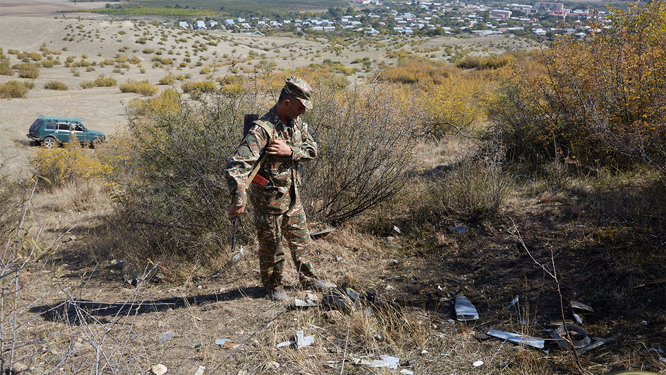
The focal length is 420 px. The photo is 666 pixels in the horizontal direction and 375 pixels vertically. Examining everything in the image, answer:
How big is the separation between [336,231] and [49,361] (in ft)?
9.62

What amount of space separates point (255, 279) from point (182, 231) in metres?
1.16

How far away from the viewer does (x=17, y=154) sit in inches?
462

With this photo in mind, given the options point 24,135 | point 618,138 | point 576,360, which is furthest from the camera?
point 24,135

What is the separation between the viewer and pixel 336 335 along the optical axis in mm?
3076

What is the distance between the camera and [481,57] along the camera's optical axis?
78.2ft

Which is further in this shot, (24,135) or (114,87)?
(114,87)

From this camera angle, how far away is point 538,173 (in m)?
6.16

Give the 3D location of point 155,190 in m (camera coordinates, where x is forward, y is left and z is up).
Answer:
(4.89, 2.09, -0.03)

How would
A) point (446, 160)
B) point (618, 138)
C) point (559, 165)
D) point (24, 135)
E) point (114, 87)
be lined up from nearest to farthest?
point (618, 138), point (559, 165), point (446, 160), point (24, 135), point (114, 87)

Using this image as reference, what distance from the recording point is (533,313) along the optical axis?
3.16 m

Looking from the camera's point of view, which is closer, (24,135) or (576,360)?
(576,360)

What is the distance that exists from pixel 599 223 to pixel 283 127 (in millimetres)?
3236

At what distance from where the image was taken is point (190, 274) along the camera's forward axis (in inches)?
166

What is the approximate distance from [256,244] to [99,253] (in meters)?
2.00

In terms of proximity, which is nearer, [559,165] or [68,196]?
[559,165]

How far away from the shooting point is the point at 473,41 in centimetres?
3938

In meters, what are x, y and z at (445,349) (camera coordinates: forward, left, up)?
(2.86, -0.77, -1.11)

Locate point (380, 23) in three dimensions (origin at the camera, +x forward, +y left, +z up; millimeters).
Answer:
(77312, -8866, 30568)

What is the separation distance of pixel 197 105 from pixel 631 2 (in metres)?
6.31

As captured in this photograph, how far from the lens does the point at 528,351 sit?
261 centimetres

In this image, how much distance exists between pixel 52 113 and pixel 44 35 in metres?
30.8

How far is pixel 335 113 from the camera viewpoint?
202 inches
